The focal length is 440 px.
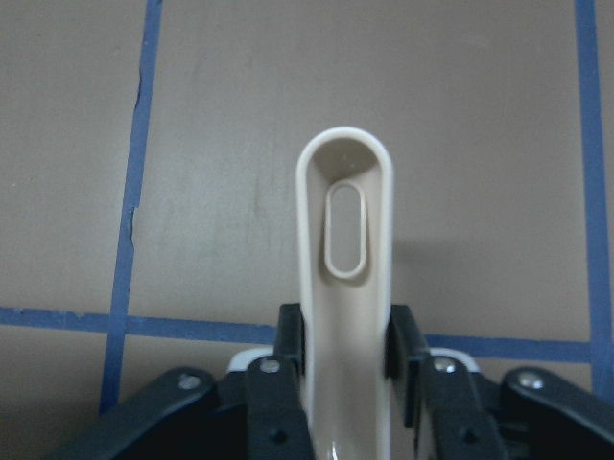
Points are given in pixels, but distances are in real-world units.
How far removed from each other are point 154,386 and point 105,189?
0.195 m

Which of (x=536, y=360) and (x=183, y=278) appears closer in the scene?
(x=536, y=360)

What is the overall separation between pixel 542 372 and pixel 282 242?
15.6 cm

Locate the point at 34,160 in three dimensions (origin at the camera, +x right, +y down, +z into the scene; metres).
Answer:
(-0.171, -0.042, 0.273)

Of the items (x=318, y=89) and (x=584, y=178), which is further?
(x=318, y=89)

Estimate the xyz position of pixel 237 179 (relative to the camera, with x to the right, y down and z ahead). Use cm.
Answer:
(-4.2, -2.8, 25.3)

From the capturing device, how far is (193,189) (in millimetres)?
255

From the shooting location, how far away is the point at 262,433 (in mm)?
82

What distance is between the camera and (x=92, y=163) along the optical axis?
26.8 centimetres

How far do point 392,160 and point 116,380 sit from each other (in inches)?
7.49

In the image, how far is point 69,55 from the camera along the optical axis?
28.7 cm

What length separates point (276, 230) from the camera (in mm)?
243

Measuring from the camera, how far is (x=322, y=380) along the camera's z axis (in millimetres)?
164

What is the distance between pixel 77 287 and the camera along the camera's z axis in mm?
251

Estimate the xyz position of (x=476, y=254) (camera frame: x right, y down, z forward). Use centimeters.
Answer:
(8.4, 1.3, 22.6)

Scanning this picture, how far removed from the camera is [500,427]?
0.105 meters

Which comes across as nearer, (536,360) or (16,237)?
(536,360)

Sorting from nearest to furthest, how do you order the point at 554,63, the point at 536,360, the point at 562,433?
the point at 562,433 → the point at 536,360 → the point at 554,63

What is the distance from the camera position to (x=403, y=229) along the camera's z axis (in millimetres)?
233

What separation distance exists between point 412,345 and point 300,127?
162 millimetres

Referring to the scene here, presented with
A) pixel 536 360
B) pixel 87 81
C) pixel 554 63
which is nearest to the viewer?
pixel 536 360

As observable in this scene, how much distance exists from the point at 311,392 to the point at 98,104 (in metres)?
0.229

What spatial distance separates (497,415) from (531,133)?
17.8 centimetres
